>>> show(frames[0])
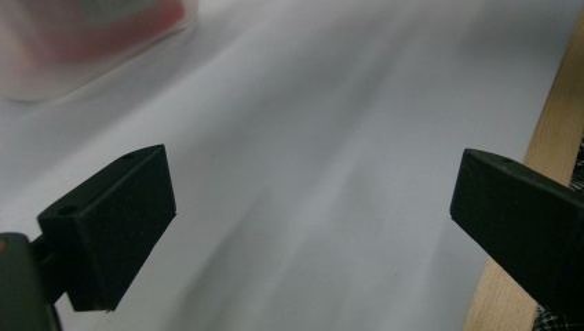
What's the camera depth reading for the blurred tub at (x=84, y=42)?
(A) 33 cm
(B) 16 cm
(B)
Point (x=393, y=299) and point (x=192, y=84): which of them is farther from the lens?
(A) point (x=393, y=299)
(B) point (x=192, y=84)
(B)
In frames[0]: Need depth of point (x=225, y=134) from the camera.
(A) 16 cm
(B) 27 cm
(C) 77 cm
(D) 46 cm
(A)
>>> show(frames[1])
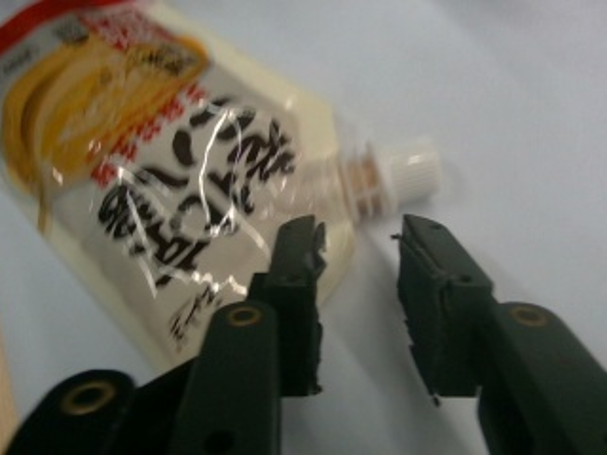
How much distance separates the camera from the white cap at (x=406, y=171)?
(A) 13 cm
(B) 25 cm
(A)
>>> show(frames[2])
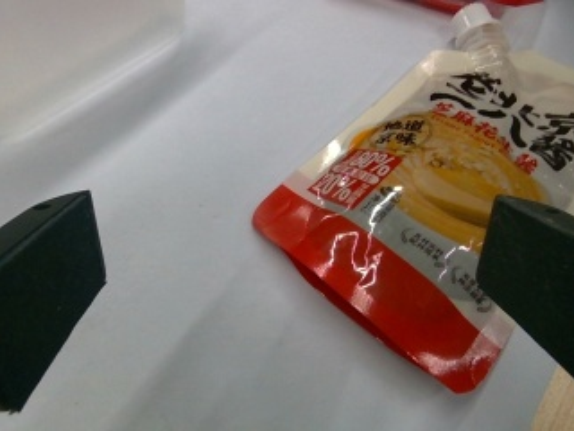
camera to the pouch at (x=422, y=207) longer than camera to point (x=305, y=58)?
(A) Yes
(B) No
(B)
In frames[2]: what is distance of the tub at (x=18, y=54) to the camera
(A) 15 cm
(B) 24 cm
(A)
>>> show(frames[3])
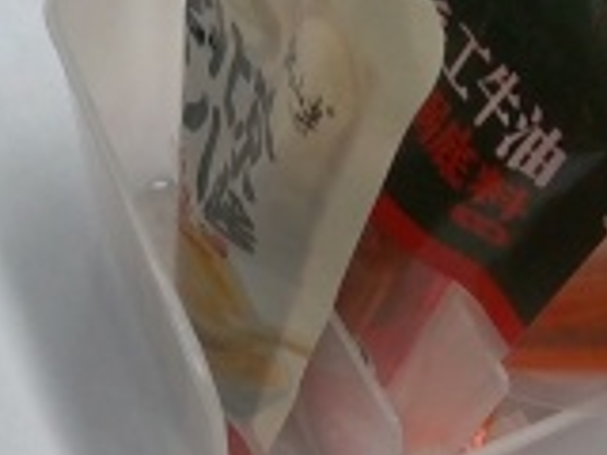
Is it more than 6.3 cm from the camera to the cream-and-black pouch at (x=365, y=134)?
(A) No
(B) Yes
(B)
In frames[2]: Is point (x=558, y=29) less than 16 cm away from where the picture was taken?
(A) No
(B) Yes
(A)
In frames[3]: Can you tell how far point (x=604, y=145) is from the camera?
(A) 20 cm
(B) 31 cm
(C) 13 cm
(C)
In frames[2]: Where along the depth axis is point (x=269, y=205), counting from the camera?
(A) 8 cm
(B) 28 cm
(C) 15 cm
(C)
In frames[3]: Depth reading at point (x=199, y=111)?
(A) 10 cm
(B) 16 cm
(B)
